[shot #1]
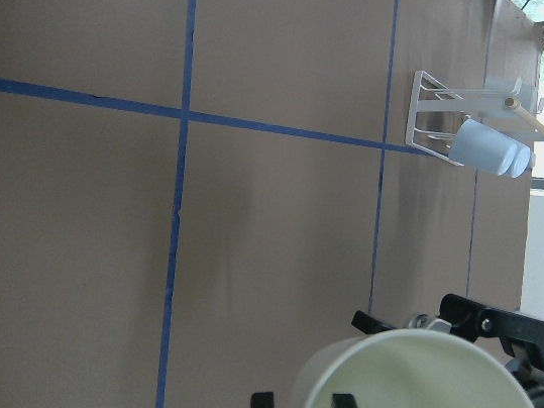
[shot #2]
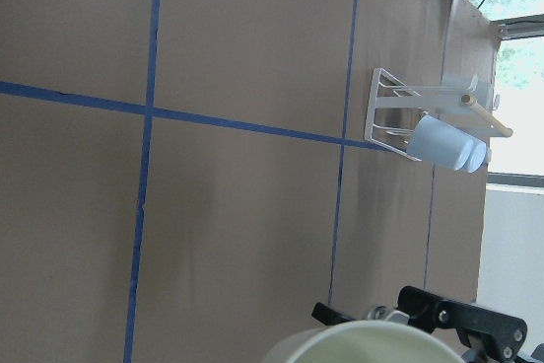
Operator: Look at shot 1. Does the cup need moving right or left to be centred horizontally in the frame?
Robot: left
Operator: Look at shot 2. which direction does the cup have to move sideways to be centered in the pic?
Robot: left
